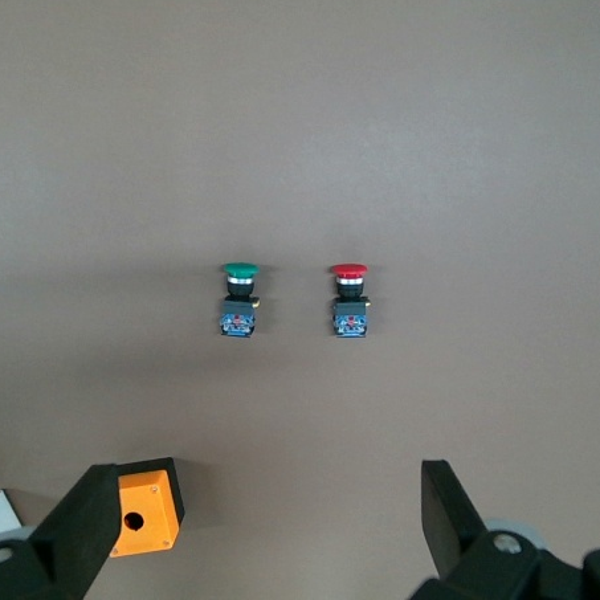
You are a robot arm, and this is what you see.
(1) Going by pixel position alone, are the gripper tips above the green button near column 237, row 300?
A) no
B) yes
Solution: A
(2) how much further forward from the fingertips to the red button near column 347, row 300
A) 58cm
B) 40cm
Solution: B
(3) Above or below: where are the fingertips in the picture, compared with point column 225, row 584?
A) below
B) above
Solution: B
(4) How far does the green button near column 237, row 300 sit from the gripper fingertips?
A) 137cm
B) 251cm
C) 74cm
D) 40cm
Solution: D
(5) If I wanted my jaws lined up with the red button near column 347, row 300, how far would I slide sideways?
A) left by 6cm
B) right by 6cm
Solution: B
